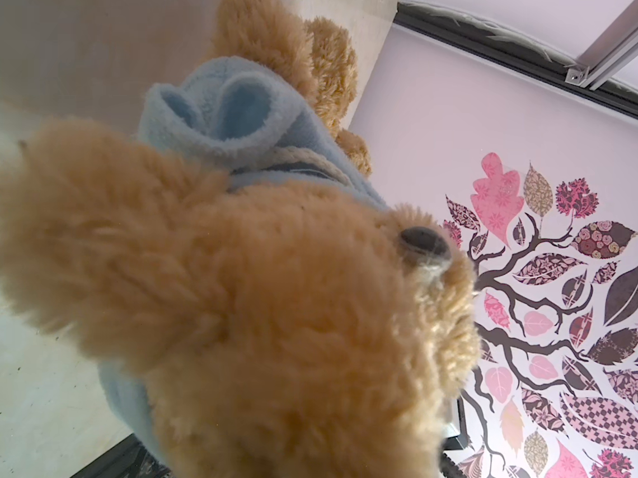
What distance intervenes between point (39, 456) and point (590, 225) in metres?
0.889

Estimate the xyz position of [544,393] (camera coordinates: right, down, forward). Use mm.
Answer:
(464, 293, 746)

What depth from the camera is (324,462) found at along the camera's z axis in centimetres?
7.4

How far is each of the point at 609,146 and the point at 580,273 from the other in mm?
253

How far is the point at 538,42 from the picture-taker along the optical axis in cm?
72.8

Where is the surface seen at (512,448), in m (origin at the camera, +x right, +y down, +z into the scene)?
(0.400, 0.400, 0.760)

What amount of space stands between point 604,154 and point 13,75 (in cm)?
91.6

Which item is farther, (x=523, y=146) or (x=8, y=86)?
(x=523, y=146)

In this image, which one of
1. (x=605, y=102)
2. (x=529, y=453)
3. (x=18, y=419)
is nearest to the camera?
(x=18, y=419)

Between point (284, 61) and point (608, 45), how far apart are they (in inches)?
29.76

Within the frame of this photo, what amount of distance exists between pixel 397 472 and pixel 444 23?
0.898 meters

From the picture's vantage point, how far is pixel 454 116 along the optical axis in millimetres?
779

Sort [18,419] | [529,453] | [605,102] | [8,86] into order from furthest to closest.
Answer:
[529,453] → [605,102] → [18,419] → [8,86]

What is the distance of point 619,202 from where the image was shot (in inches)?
28.20

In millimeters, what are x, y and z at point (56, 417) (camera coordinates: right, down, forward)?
(-183, 117, 290)

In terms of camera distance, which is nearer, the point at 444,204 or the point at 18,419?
the point at 18,419

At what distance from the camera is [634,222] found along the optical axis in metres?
0.711

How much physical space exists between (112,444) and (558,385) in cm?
77.6

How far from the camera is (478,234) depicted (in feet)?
2.527

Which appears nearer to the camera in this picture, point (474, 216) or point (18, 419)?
point (18, 419)

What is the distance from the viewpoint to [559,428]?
0.743 metres

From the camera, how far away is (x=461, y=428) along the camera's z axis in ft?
2.551

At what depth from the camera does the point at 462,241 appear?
0.776 meters
